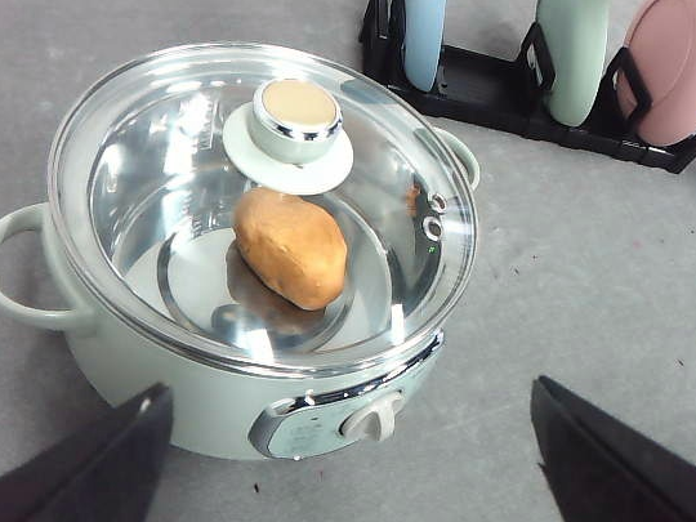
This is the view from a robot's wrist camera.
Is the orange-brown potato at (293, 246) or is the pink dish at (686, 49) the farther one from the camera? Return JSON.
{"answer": "pink dish"}
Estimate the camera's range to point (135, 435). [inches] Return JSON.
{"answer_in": 4.2}
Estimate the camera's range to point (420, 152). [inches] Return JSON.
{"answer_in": 15.7}
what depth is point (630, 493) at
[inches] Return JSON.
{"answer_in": 3.4}
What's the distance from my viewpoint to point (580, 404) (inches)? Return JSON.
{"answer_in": 4.4}
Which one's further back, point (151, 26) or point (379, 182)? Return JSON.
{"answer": "point (151, 26)"}
